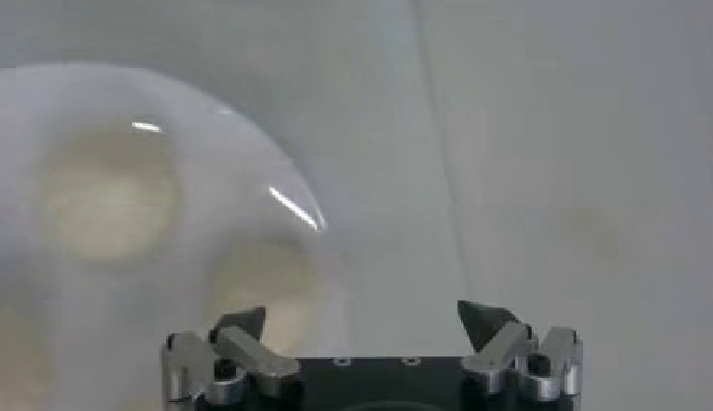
distance camera to the baozi located at 269,284:
358 millimeters
depth of the surface at 320,52:
454 millimeters
camera-nearest of the surface at 242,125 and the surface at 544,249:
the surface at 242,125
